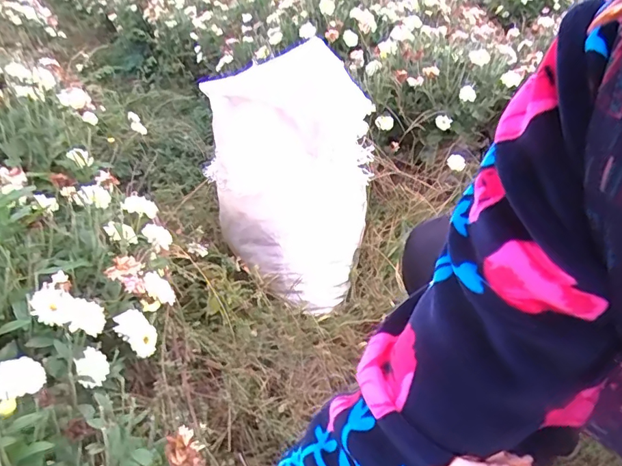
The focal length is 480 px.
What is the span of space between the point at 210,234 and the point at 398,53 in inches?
22.66

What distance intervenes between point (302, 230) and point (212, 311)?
21.8cm

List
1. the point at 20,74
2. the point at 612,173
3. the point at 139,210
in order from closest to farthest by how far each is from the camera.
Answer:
the point at 612,173 → the point at 139,210 → the point at 20,74

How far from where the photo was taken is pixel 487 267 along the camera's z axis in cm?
19.8

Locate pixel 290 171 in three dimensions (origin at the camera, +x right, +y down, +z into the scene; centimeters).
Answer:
(-3.7, -10.9, 85.3)

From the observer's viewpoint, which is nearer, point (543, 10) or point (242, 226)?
point (242, 226)

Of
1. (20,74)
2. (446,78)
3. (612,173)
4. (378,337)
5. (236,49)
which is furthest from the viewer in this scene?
(236,49)

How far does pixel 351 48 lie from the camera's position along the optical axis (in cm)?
115.2

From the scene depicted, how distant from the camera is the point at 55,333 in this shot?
49.5 cm

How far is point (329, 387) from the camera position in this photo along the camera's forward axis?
2.354 ft

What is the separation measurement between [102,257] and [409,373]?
0.497 meters

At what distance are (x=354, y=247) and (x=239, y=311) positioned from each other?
263 mm

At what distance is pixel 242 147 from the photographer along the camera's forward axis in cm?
81.1

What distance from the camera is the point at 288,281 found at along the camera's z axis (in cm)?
91.0

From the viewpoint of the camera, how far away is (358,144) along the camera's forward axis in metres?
0.907

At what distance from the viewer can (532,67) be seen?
41.02 inches

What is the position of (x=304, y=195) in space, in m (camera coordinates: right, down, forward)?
(-0.012, -0.069, 0.881)

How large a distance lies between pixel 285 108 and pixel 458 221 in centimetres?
67.2

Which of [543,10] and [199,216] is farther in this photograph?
[543,10]

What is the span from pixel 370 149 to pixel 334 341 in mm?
372

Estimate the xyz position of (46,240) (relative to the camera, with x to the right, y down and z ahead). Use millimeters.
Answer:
(-333, 9, 607)

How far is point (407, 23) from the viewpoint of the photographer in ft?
4.183

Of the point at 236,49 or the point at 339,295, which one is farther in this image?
the point at 236,49
